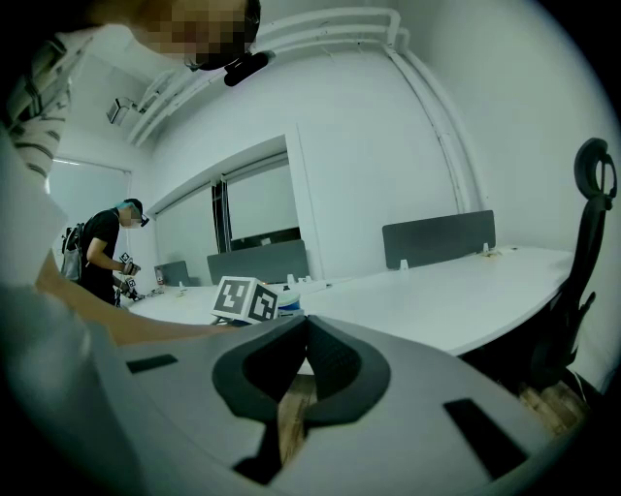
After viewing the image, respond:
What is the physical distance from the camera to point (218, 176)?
1196 mm

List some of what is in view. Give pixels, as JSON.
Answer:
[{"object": "chair", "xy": [582, 253]}]

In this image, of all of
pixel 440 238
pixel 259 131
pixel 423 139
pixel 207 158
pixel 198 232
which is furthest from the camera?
pixel 198 232

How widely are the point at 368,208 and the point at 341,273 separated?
1.385 ft

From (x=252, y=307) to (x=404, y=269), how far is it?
76.9cm

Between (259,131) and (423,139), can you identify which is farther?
(259,131)

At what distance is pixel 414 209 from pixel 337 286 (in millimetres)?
654

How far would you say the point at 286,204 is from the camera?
1.109 metres

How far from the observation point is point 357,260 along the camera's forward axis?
0.853 meters

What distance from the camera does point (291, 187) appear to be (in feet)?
3.584

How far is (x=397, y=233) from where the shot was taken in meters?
0.695

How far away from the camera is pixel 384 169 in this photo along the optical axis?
2.579 ft

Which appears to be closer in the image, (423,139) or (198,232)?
(423,139)

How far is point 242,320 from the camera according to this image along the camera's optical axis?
182mm

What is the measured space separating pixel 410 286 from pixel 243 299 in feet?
1.905

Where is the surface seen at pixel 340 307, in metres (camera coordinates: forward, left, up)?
(0.468, -0.102, -0.206)

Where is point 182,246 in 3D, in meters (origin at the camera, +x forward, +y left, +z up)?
(1.329, 1.392, -0.004)

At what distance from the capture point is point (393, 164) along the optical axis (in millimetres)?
772
